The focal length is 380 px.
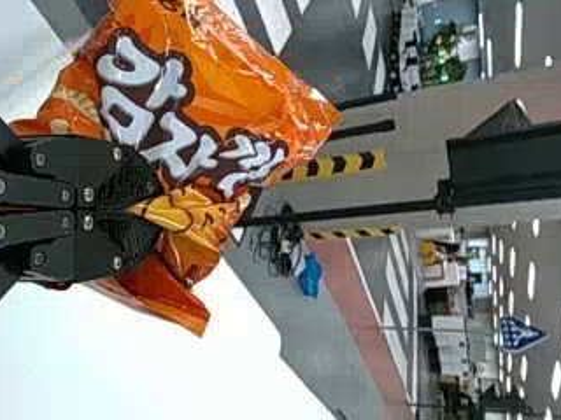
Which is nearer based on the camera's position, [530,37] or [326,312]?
[326,312]

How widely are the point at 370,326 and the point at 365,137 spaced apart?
10.810 ft

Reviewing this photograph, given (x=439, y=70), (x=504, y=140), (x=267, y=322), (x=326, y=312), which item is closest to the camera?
(x=267, y=322)

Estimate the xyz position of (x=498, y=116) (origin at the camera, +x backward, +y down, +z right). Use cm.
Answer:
(-156.6, -39.1, 90.7)

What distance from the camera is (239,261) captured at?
223.4 cm

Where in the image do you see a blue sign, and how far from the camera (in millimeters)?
(521, 335), 4435 millimeters

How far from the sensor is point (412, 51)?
355.83 inches

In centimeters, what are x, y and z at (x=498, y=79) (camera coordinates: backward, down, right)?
(-253.7, -88.4, 147.3)

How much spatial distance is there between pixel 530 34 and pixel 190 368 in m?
7.703

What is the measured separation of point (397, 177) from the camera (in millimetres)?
2448

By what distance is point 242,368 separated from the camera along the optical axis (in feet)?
2.591

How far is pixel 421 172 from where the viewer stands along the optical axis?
2371 millimetres

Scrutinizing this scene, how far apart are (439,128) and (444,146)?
19.8 cm

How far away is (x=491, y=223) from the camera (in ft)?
8.122

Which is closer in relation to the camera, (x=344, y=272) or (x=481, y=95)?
(x=481, y=95)

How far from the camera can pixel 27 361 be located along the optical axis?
409mm

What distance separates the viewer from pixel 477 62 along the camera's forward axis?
33.225 ft

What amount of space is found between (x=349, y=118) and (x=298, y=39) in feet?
3.560
